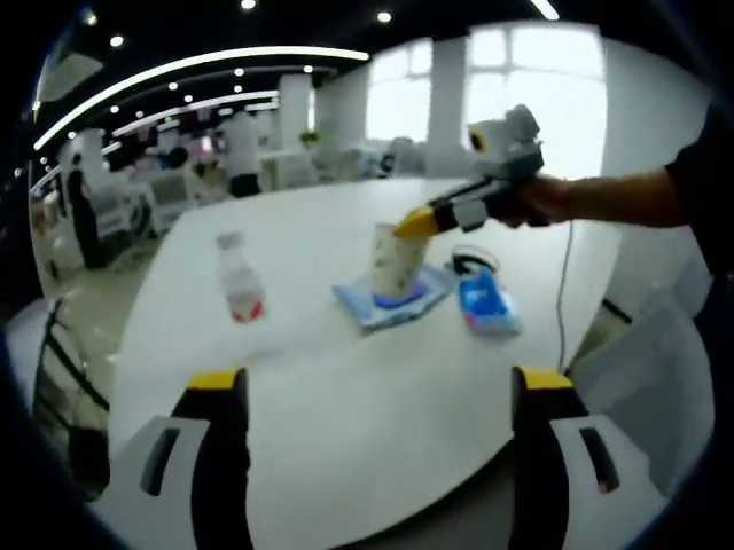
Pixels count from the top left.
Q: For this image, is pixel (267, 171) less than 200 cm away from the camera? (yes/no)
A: No.
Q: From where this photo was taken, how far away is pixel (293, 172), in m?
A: 2.916
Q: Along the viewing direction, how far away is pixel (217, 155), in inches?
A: 91.8
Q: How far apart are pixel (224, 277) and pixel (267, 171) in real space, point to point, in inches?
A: 127.2
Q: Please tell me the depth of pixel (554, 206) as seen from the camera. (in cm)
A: 21.7
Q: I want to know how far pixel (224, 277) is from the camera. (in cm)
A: 23.9
